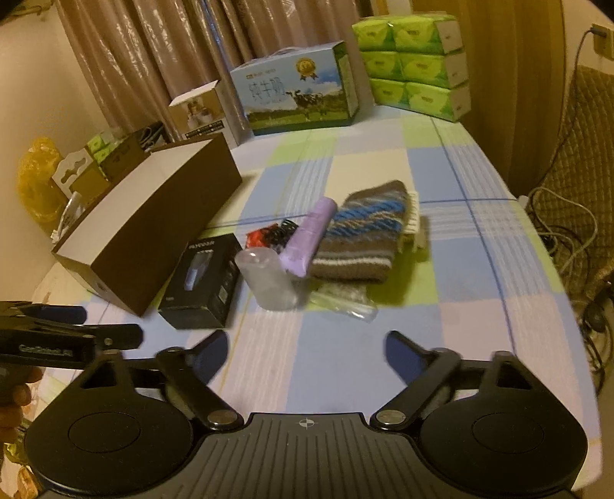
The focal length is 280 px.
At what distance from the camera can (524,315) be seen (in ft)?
0.772

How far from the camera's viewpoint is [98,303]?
43.1cm

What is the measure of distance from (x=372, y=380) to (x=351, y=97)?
628mm

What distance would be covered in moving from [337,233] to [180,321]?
220mm

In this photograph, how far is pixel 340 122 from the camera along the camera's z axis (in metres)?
0.622

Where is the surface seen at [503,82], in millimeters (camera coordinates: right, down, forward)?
(558, -518, 542)

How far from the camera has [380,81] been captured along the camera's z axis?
618mm

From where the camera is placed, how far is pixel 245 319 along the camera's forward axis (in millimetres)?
331

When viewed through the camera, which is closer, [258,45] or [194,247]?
[194,247]

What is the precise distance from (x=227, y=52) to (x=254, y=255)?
4.826ft

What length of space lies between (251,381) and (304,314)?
0.095 m

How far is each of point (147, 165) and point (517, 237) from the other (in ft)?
2.426

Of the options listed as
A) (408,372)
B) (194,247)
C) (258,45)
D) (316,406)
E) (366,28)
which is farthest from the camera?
(258,45)

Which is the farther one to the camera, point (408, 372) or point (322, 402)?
point (322, 402)

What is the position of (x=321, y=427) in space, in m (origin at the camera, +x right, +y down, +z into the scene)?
(0.003, 0.035, 0.055)

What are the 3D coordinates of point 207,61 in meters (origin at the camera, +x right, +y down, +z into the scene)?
(-0.555, -1.147, 1.248)

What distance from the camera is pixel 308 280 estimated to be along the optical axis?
0.346 meters

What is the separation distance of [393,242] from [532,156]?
847 mm

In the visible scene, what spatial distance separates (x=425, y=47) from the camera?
0.434m

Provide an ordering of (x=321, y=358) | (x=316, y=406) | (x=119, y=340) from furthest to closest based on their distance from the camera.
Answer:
(x=321, y=358) → (x=316, y=406) → (x=119, y=340)

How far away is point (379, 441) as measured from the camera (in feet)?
0.163

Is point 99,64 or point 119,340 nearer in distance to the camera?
point 119,340

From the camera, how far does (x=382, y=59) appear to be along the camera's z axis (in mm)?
552
